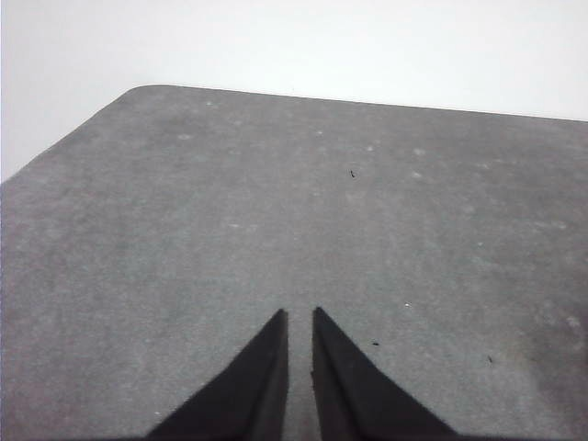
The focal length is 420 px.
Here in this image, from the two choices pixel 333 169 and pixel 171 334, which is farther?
pixel 333 169

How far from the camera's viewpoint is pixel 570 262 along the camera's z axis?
363 millimetres

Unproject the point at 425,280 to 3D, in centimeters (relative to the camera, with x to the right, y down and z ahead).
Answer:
(9.8, 4.7, 32.7)

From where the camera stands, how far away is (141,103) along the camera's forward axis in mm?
618

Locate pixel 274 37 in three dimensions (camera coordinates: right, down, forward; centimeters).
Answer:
(-4.1, -28.6, 65.1)

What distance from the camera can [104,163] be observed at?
1.482 ft

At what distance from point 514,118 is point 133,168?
1.960 feet

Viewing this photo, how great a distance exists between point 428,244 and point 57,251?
303 mm

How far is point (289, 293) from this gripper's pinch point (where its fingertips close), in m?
0.182

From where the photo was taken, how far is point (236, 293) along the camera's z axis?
299 mm

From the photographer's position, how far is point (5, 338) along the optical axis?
0.251 meters

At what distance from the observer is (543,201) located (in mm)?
455

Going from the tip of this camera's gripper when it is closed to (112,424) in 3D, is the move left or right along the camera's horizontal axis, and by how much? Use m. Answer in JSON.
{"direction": "left", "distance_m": 0.096}

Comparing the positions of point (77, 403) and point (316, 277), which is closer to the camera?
point (77, 403)

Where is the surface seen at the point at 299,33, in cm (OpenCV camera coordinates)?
(-0.3, -29.0, 64.7)

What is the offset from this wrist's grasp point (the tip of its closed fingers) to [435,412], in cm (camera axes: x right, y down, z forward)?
(7.4, 7.7, 10.9)

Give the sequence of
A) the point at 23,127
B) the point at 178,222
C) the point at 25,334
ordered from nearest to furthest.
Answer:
the point at 25,334
the point at 178,222
the point at 23,127

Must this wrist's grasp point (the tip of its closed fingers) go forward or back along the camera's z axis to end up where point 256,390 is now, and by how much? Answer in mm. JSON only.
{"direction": "back", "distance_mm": 44}

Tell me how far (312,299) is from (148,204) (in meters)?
0.189

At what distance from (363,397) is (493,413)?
201 millimetres

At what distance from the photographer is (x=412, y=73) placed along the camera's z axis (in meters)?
0.675

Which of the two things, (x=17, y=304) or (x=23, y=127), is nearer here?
(x=17, y=304)

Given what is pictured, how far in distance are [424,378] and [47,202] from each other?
1.139ft

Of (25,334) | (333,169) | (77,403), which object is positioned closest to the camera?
(77,403)

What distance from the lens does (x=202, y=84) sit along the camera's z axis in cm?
69.3

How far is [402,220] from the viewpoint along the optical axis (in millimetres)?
400

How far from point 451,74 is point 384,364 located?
56.2cm
